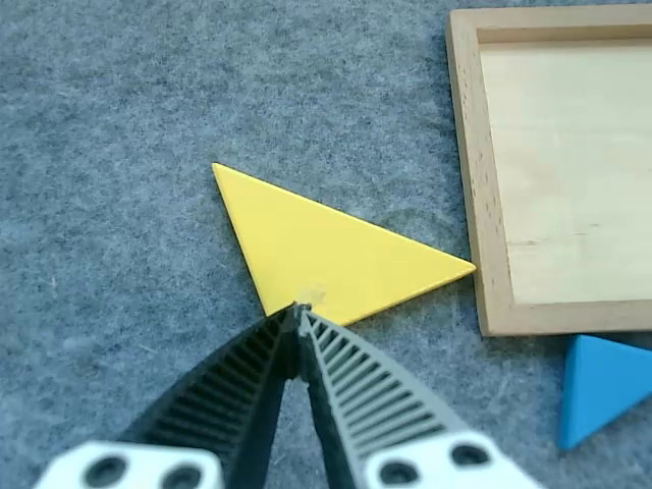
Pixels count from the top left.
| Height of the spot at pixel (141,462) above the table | 74 millimetres |
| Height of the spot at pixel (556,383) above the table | 0 millimetres |
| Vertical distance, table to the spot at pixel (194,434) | 64 millimetres |
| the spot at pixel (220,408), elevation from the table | 58 millimetres |
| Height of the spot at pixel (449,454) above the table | 71 millimetres |
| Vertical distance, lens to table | 150 millimetres |
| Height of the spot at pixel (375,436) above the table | 66 millimetres |
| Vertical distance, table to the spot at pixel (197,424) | 62 millimetres |
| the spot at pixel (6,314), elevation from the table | 0 millimetres |
